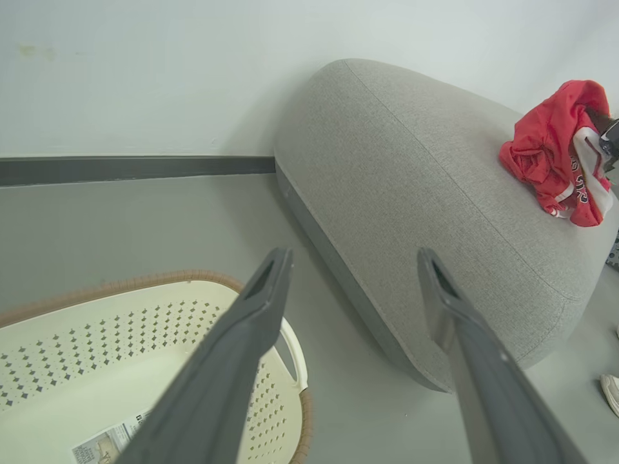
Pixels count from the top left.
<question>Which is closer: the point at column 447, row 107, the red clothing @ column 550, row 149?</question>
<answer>red clothing @ column 550, row 149</answer>
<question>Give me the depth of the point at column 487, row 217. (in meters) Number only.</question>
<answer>0.364</answer>
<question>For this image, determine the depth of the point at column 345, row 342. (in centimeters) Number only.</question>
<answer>55.9</answer>
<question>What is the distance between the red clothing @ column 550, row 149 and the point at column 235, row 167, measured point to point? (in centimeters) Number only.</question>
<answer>56.8</answer>
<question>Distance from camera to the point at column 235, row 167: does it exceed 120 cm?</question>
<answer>no</answer>
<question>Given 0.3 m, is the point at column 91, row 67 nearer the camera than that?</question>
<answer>no</answer>
